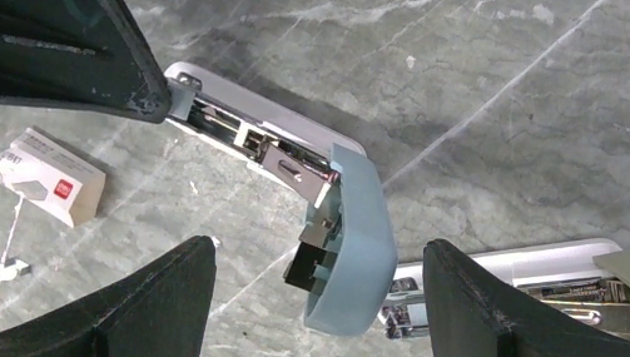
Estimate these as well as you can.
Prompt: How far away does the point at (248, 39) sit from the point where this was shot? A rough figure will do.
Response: Looks like 25 cm.

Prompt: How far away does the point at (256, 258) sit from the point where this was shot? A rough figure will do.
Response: Looks like 27 cm.

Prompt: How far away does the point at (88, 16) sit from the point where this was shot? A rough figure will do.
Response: Looks like 19 cm.

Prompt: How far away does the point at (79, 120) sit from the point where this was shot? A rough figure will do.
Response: Looks like 29 cm.

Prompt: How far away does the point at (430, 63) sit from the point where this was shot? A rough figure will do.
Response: Looks like 22 cm.

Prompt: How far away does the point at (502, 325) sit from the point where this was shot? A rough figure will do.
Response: Looks like 8 cm.

